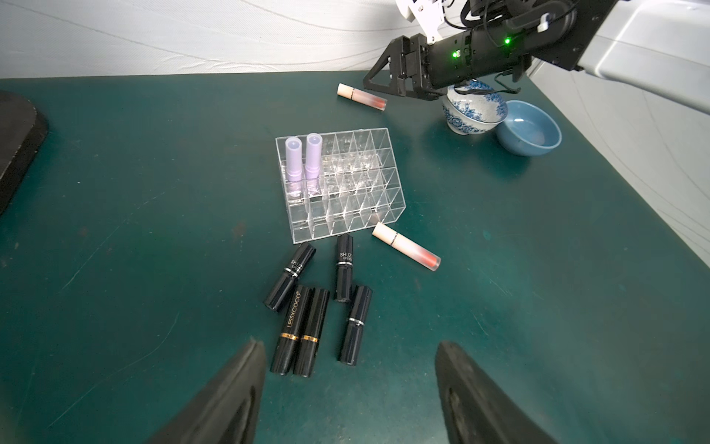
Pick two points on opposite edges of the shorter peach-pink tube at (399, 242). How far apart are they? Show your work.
Real size ≈ 9.2 cm
Edge pixels: (375, 227), (438, 266)
Size in pixels = sqrt((438 - 375)^2 + (266 - 227)^2) = 74 px
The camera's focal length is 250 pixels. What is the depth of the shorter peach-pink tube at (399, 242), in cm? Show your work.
Distance from the camera = focal length * real size / size in pixels = 250 * 9.2 / 74 = 31.1 cm
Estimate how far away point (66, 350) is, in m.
0.221
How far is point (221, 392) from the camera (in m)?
0.068
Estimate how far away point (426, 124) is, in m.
0.462
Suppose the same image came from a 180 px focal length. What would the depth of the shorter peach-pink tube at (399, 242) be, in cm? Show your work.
Distance from the camera = focal length * real size / size in pixels = 180 * 9.2 / 74 = 22.4 cm
